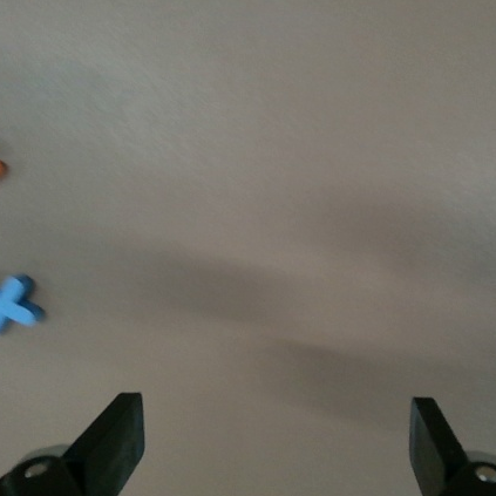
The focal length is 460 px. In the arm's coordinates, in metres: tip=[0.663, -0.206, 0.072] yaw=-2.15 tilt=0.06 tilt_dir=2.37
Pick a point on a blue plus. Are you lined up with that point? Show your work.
Blue plus: at (6, 305)
Spot straight below the gripper: (288, 342)
Offset right in the picture ≈ -0.145 m
Offset up in the picture ≈ 0.024 m
Picture right, in the arm's axes = (cos(yaw), sin(yaw)) = (cos(-2.15), sin(-2.15)) = (-0.547, -0.837)
Picture up, in the arm's axes = (-sin(yaw), cos(yaw)) = (0.837, -0.547)
Move = offset right * picture right + offset up * picture up = -0.145 * (-0.547, -0.837) + 0.024 * (0.837, -0.547) = (0.099, 0.108) m
New position = tip + move = (0.663, -0.206) + (0.099, 0.108) = (0.762, -0.098) m
Distance to move = sqrt(0.099^2 + 0.108^2) = 0.147 m
Lined up (within 0.02 m)? 0.147 >= 0.02, so no
